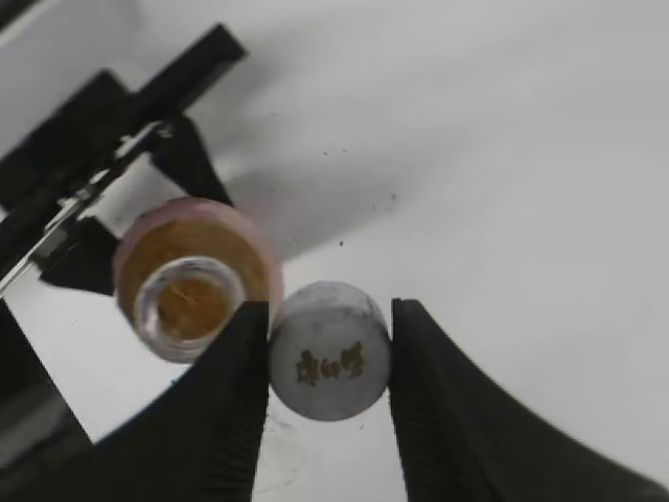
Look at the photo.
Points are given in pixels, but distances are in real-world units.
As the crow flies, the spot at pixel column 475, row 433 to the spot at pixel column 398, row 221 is 30 centimeters.
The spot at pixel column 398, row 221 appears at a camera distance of 37 centimeters.
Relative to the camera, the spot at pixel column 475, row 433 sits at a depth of 7 centimeters.
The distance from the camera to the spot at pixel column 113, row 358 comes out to 35 centimeters.
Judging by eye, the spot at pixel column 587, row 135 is 38 centimeters from the camera.
